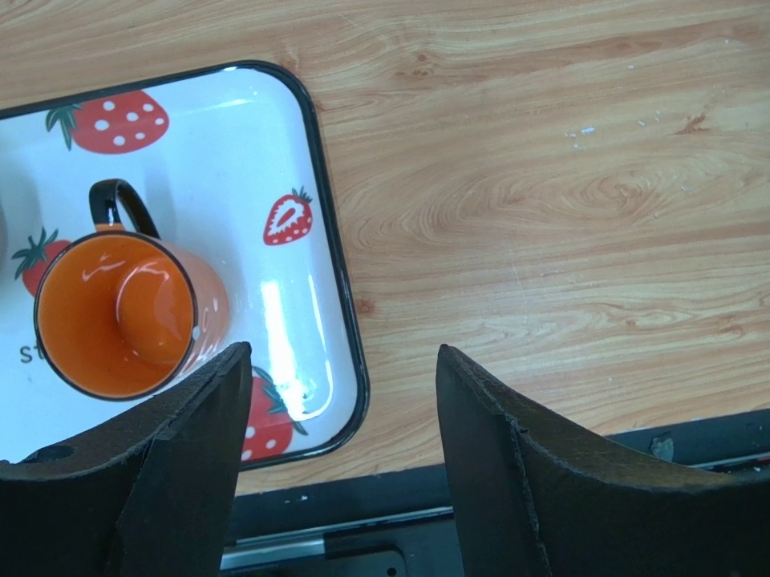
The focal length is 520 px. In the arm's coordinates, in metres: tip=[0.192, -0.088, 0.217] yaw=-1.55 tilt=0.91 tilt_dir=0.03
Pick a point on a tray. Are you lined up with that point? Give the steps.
Tray: pixel (308, 146)
Where the gripper would land if it went straight down: (347, 332)
Offset right in the image ≈ -0.028 m
Offset up in the image ≈ 0.126 m
Image right, in the arm's axes = (cos(yaw), sin(yaw)) = (cos(-1.55), sin(-1.55)) = (0.021, -1.000)
Image up, in the arm's axes = (-sin(yaw), cos(yaw)) = (1.000, 0.021)
Move = offset right · image right + offset up · image up = -0.028 · (0.021, -1.000) + 0.126 · (1.000, 0.021) = (0.125, 0.031) m
Target = tip + move = (0.192, -0.088) + (0.125, 0.031) = (0.317, -0.057) m
Length of the move = √(0.125² + 0.031²) = 0.129 m
Lined up (within 0.02 m)? 0.129 ≥ 0.02, so no
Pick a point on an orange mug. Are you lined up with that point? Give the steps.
Orange mug: pixel (115, 316)
Where the gripper would land if it went straight down: (347, 332)
Offset right in the image ≈ -0.156 m
Offset up in the image ≈ 0.009 m
Image right, in the arm's axes = (cos(yaw), sin(yaw)) = (cos(-1.55), sin(-1.55)) = (0.021, -1.000)
Image up, in the arm's axes = (-sin(yaw), cos(yaw)) = (1.000, 0.021)
Move = offset right · image right + offset up · image up = -0.156 · (0.021, -1.000) + 0.009 · (1.000, 0.021) = (0.006, 0.156) m
Target = tip + move = (0.192, -0.088) + (0.006, 0.156) = (0.198, 0.068) m
Length of the move = √(0.006² + 0.156²) = 0.156 m
Lined up (within 0.02 m)? 0.156 ≥ 0.02, so no
